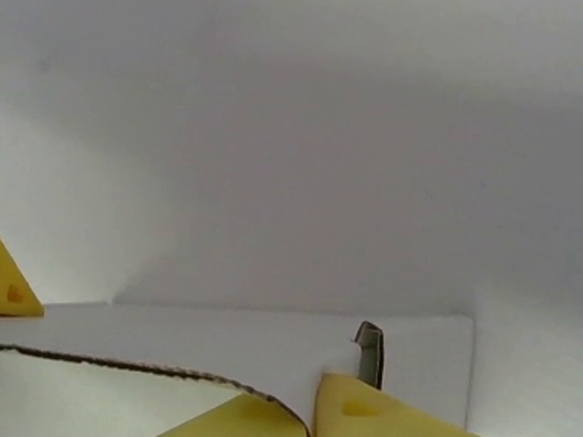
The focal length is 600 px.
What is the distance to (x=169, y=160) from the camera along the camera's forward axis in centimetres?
26.2

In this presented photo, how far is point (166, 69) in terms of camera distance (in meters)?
0.274

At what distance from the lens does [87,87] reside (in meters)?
0.294

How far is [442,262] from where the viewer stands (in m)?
0.204

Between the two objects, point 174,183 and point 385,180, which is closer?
point 385,180

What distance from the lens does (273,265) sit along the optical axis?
0.231 metres

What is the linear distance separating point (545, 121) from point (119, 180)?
18.2 cm

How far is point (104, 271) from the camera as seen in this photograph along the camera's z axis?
266 mm

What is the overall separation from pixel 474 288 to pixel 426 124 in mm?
61

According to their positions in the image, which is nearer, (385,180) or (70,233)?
(385,180)

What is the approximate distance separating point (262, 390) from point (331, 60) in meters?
0.179

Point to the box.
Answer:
[38,421]

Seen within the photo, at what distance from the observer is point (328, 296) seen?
0.219m

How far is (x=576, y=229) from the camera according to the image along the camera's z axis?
0.187 metres

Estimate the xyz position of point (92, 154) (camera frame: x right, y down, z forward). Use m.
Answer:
(-0.095, -0.031, 0.283)

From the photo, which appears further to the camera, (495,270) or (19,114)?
(19,114)

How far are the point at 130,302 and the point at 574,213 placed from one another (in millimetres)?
177

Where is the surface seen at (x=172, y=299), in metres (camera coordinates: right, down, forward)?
(-0.049, 0.033, 0.248)
